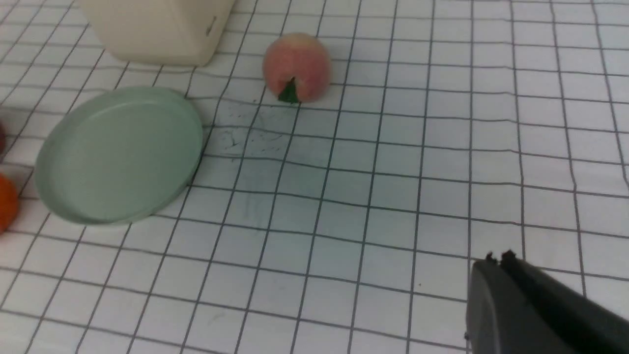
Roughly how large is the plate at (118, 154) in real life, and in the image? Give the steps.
Real span ≈ 19.0 cm
Edge pixels: (35, 185), (203, 129)
Span in pixels = √((203 - 35)² + (185 - 129)²) = 177 px
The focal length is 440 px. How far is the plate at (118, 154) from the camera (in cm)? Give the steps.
Distance from the camera = focal length × real span / span in pixels = 440 × 19.0 / 177 = 47.2 cm
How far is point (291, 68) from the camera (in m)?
0.47
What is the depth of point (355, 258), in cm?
41.7
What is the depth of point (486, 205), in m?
0.43
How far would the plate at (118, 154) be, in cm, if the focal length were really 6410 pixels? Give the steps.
Distance from the camera = focal length × real span / span in pixels = 6410 × 19.0 / 177 = 688.1 cm
